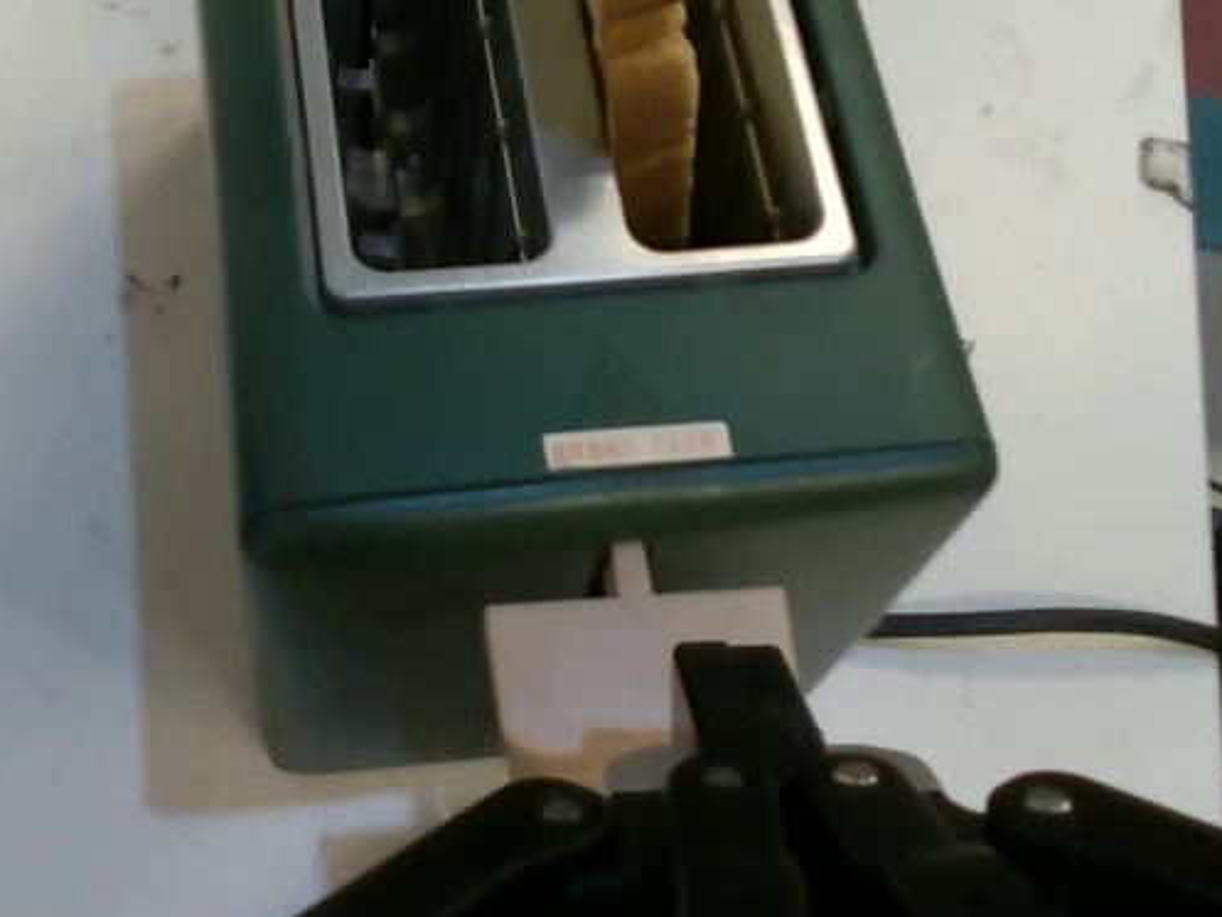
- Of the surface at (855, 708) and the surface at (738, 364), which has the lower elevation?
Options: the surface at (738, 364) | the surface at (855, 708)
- the surface at (855, 708)
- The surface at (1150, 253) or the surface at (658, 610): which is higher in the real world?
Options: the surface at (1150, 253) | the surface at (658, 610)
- the surface at (658, 610)
